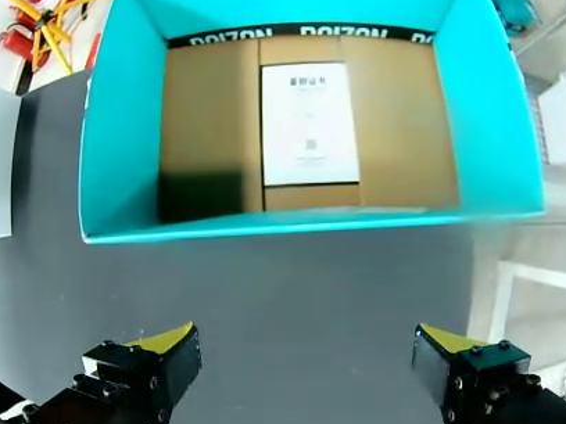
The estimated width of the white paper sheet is 4 inches.
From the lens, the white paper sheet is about 14 inches away.
